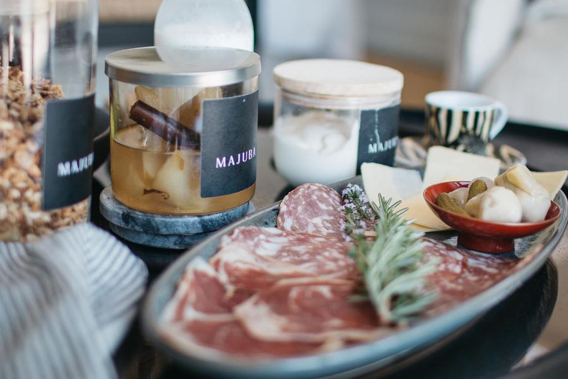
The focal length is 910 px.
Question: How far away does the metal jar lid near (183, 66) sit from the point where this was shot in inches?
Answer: 23.6 in

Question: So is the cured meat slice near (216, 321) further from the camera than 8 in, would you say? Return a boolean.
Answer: true

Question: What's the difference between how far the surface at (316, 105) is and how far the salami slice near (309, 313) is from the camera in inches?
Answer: 8.5 in

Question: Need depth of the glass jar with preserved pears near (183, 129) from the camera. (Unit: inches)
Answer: 23.7 in

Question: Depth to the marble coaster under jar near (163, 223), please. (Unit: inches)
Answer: 24.1 in

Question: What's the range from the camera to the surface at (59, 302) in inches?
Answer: 19.5 in

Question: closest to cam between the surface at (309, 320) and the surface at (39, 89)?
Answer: the surface at (309, 320)

